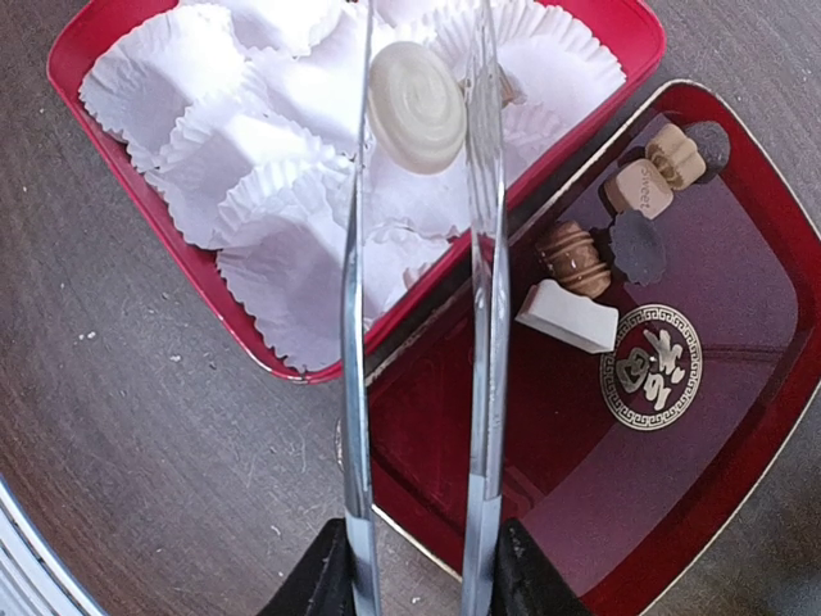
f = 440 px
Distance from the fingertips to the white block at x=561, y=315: 0.091 m.
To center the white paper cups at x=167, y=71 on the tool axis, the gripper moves 0.119 m left and 0.123 m up.
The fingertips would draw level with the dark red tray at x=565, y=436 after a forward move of 0.070 m.
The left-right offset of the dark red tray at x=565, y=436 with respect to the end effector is 0.059 m right.
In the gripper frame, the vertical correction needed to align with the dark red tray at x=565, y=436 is 0.030 m down.
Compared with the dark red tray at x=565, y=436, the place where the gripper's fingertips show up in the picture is lower.
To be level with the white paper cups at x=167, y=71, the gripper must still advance 0.128 m.
